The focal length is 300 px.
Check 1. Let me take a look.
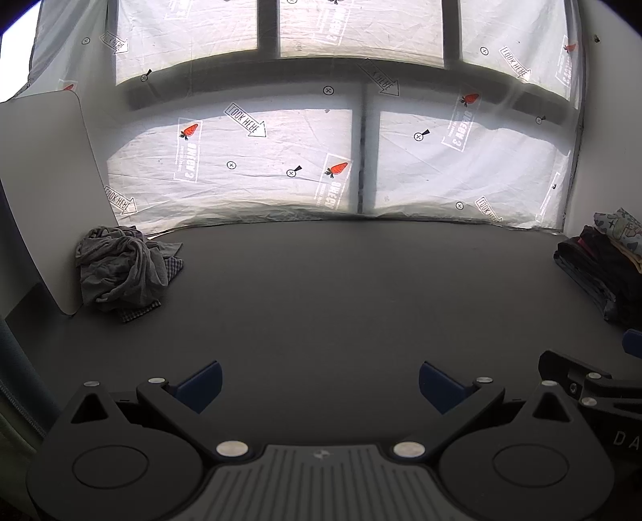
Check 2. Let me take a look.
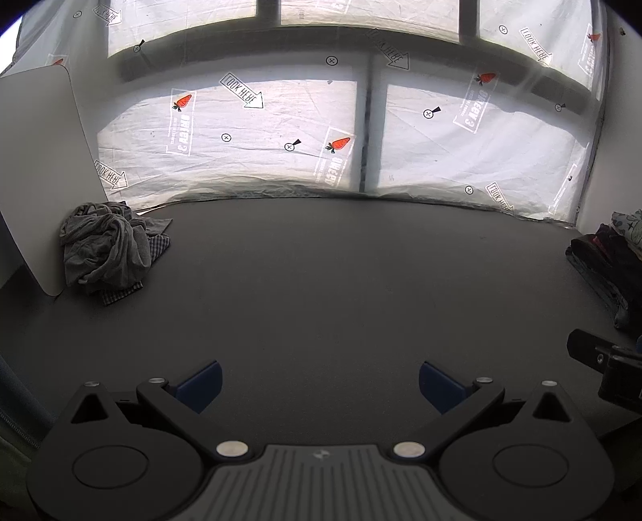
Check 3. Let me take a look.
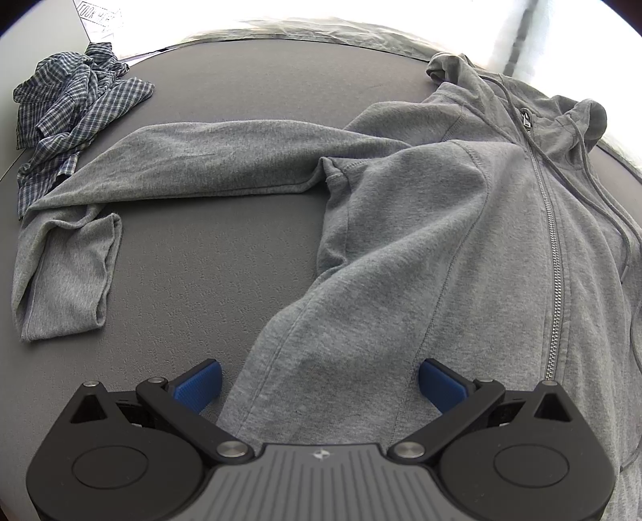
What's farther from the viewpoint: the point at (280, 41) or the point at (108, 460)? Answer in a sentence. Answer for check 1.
That would be the point at (280, 41).
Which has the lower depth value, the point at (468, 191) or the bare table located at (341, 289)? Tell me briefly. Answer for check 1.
The bare table located at (341, 289).
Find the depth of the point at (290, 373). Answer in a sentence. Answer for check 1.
That's 46.2 cm.
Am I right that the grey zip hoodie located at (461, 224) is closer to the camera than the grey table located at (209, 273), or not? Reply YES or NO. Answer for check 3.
YES.
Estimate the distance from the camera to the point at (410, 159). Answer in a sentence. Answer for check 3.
It's roughly 17.6 cm from the lens.
